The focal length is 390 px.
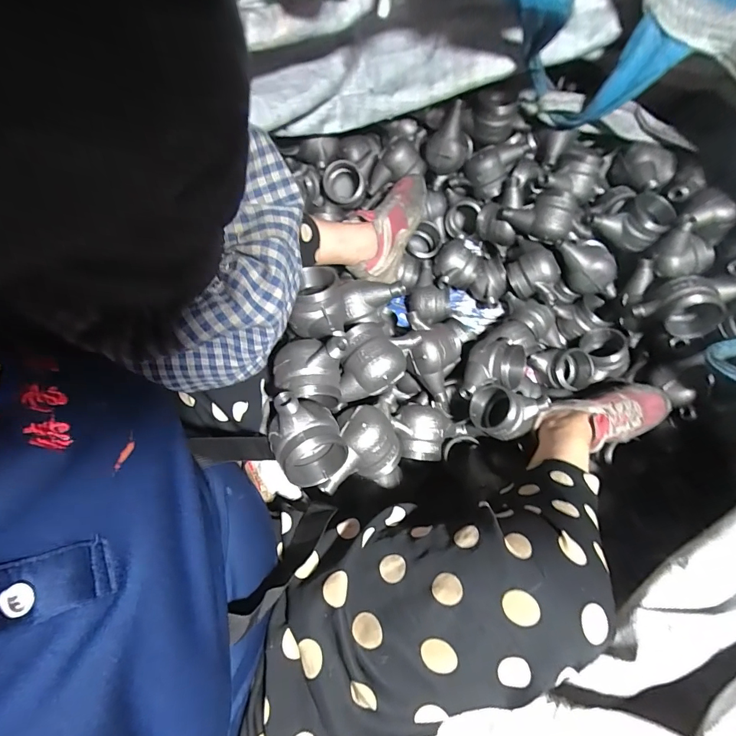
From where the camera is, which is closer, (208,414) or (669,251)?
(208,414)

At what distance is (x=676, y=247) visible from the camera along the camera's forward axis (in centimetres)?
67.1

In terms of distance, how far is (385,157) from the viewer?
779 mm

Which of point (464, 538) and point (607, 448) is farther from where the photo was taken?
point (607, 448)

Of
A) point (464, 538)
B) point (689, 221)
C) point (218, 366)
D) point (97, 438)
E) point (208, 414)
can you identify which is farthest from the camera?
point (689, 221)

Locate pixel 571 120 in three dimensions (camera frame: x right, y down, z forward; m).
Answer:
(0.364, -0.443, 0.695)

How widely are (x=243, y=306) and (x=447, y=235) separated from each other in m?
0.81

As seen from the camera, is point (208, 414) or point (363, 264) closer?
point (208, 414)

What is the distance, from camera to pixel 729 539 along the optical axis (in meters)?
0.41

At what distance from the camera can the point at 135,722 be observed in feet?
0.54

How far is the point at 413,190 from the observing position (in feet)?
2.37

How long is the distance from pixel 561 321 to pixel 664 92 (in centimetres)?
45.6

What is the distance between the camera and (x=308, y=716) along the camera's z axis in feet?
1.01

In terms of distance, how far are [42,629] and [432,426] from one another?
49.1 centimetres

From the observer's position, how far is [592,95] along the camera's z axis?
64.7 centimetres

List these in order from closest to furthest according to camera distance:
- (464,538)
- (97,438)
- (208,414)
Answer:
(97,438) < (464,538) < (208,414)

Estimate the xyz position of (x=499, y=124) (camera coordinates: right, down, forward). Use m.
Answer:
(0.247, -0.457, 0.729)

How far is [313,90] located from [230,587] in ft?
2.39

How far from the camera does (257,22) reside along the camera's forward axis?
19.06 inches

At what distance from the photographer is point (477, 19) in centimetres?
59.8

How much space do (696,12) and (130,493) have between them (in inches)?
35.09

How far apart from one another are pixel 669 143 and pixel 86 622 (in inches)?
39.90

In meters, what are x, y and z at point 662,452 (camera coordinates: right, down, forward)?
(0.494, 0.143, 0.649)
